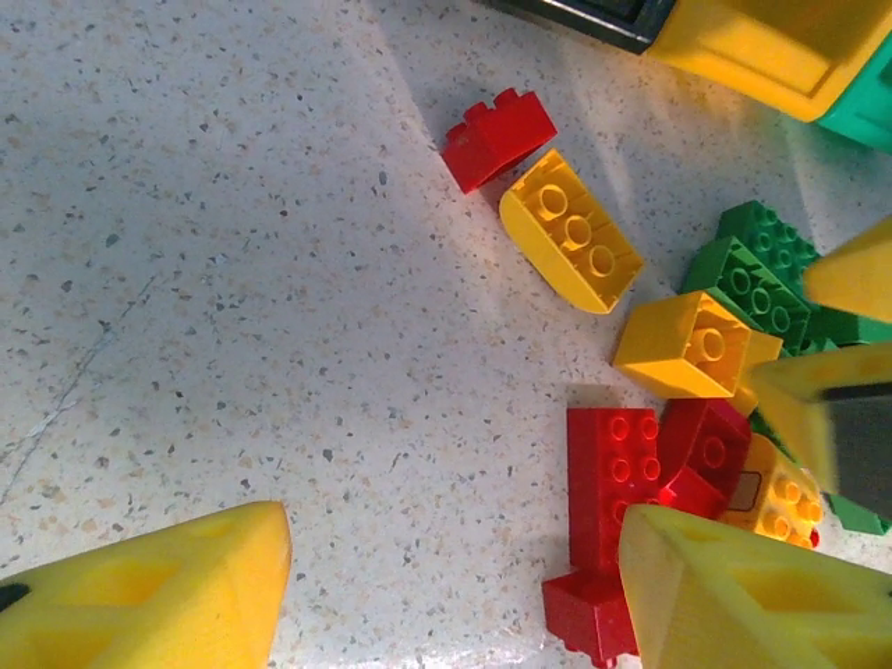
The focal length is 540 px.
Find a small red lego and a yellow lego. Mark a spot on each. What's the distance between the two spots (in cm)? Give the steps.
Small red lego: pixel (704, 435), depth ≈ 23.5 cm
Yellow lego: pixel (559, 226), depth ≈ 21.8 cm
Difference in the image plane ≈ 11.0 cm
Depth difference = 23.5 − 21.8 = 1.7 cm
Total distance = √(difference in the image plane² + depth difference²) = √(11.0² + 1.7²) = 11.1 cm
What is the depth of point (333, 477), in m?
0.186
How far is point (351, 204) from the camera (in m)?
0.203
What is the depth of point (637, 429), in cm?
21.8
